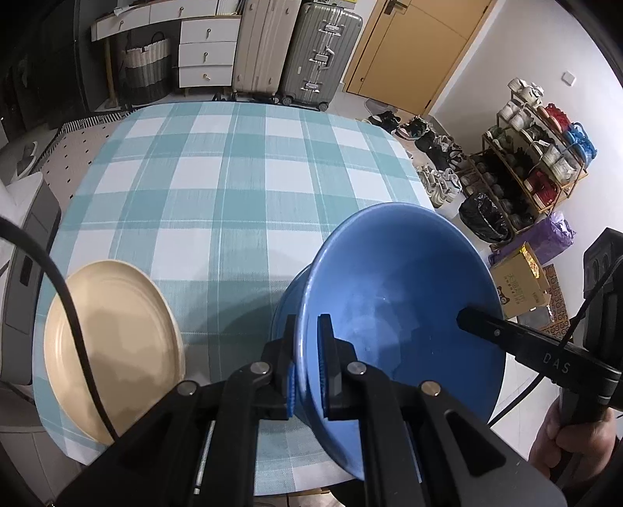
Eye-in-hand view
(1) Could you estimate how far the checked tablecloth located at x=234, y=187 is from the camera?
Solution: It's 0.332 m away.
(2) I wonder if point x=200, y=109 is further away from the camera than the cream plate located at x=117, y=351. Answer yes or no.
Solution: yes
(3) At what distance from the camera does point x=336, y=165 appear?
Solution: About 0.416 m from the camera.
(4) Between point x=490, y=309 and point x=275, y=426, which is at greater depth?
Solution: Point x=275, y=426 is the farther one.
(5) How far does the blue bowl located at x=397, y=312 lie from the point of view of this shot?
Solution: About 0.179 m.
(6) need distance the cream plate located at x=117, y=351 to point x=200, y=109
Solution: That's roughly 0.483 m.
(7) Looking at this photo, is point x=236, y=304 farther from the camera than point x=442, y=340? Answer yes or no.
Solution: yes
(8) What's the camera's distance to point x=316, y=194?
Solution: It's about 0.368 m away.
